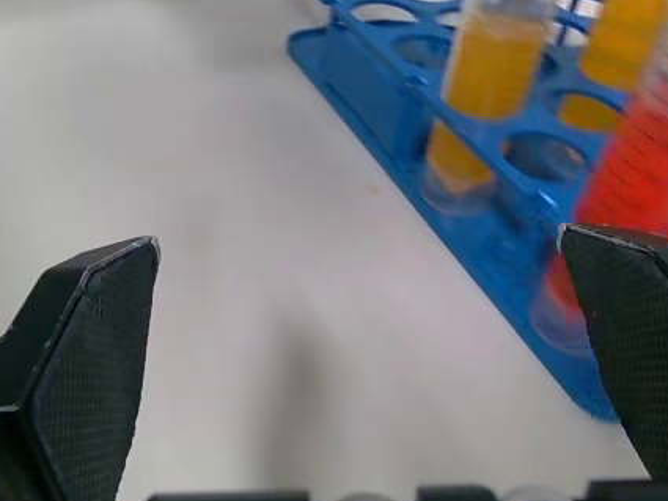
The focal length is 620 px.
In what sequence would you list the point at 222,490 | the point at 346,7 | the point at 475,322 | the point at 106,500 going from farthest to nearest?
the point at 346,7, the point at 475,322, the point at 222,490, the point at 106,500

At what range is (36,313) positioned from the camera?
0.069m

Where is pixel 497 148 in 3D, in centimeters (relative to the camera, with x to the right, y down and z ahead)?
(5.0, -3.1, 19.2)

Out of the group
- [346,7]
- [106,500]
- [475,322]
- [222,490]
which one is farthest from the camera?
[346,7]

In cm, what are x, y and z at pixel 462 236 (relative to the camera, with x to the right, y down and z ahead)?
(4.5, -0.5, 21.9)

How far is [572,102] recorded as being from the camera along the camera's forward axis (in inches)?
8.84

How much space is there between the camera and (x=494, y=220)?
21.9 cm

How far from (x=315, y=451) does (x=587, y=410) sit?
0.079 metres

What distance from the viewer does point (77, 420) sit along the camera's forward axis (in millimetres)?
69

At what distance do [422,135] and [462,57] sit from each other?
0.043m

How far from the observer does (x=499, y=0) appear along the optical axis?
178 mm

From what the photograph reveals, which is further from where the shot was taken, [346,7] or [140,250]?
[346,7]

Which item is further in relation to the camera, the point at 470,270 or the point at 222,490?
the point at 470,270

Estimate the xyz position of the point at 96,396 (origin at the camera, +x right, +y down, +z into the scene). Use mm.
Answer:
(-29, 18, 74)

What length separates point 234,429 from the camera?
160 mm

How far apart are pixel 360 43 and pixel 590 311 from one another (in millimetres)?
182

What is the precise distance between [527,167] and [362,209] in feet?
0.202

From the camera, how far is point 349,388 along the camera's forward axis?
0.173 metres

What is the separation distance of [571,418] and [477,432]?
0.095 ft

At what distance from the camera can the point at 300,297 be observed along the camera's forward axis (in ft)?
0.643

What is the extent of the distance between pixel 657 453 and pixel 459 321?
11.9 centimetres

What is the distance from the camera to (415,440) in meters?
0.164
